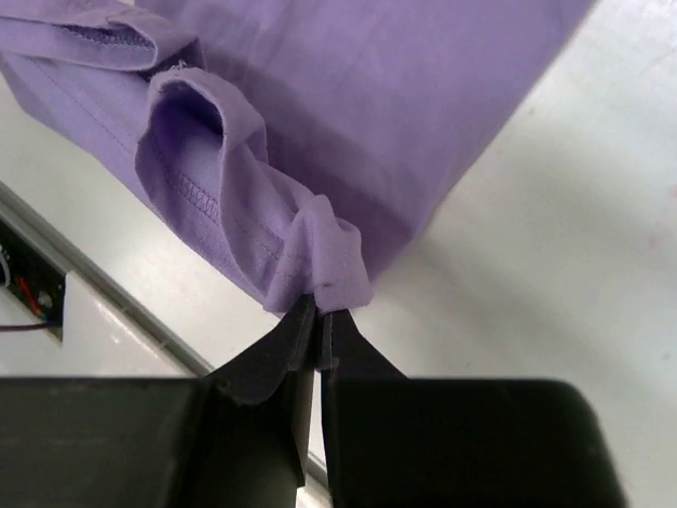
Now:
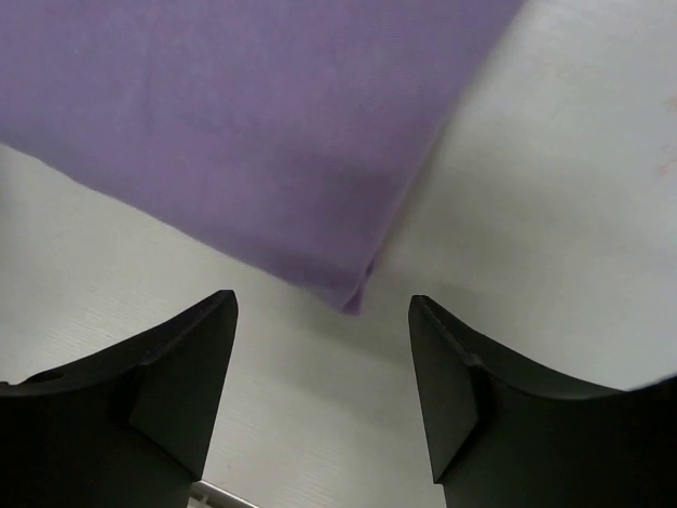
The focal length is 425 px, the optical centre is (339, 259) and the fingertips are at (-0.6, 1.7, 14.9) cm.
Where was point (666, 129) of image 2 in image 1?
[664, 207]
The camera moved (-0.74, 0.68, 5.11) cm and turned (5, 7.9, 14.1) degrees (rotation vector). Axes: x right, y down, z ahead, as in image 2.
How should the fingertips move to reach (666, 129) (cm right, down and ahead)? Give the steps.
Same point in image 1: (664, 207)
Lens distortion: small
Without the rotation = (664, 207) rotated by (-5, -7.9, -14.1) degrees = (561, 184)
Parallax in x = 561 - 666 = -105 px
Pixels from centre = 561 - 339 = 222 px
Depth = (focal length · move right - pixels from centre · move ahead) / parallax = (425 · (-0.74) - 222 · 5.11) / (-105) = (-314.5 - 1134.42) / (-105) = -1448.92 / (-105) = 13.8 cm
Right of the camera ≈ 10.8 cm
Down from the camera ≈ -4.3 cm
Offset = (right, down, depth) - fingertips = (10.8, -4.3, 13.8) - (-0.6, 1.7, 14.9) = (11.4, -6.0, -1.1) cm
Between the fingers? no
